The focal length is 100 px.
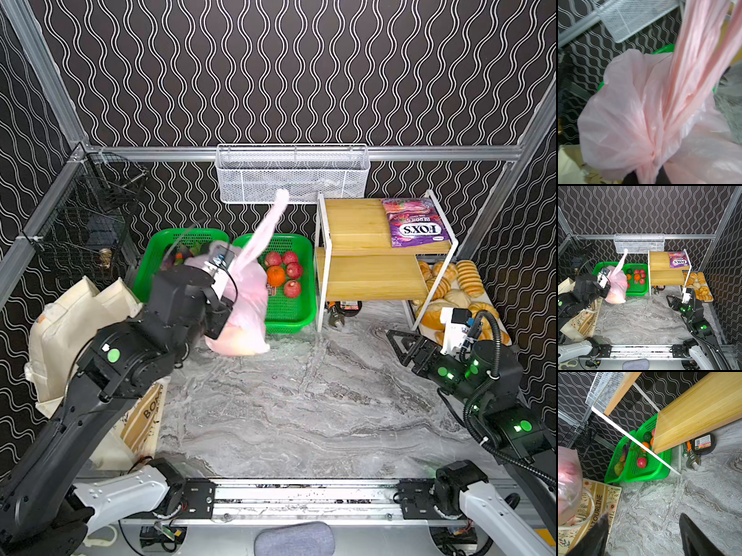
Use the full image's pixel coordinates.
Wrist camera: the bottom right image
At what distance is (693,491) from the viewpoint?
1.173ft

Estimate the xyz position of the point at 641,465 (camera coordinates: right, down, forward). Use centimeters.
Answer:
(-5.1, 0.6, 56.4)

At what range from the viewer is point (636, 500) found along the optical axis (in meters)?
0.536

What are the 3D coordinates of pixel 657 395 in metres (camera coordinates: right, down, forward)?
(0.040, -0.335, 0.530)

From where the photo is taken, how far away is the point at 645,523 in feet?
1.435

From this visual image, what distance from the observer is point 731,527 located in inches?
10.20

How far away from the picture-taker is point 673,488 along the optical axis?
415 mm

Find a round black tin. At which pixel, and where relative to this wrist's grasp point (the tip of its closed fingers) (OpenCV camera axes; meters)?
[703,443], offset (0.198, -0.117, 0.286)

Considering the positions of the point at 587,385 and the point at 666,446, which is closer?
the point at 666,446

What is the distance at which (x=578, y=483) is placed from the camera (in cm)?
30.7

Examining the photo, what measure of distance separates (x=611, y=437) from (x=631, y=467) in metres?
0.436

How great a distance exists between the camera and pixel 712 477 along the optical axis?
334 millimetres

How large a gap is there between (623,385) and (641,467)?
1.380 feet

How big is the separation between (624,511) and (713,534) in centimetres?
42.5

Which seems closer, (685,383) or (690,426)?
(690,426)

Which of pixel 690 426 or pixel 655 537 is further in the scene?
pixel 655 537

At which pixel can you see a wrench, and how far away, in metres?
(692,458), 0.400 metres

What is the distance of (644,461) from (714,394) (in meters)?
0.394

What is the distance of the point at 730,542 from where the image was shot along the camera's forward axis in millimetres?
250
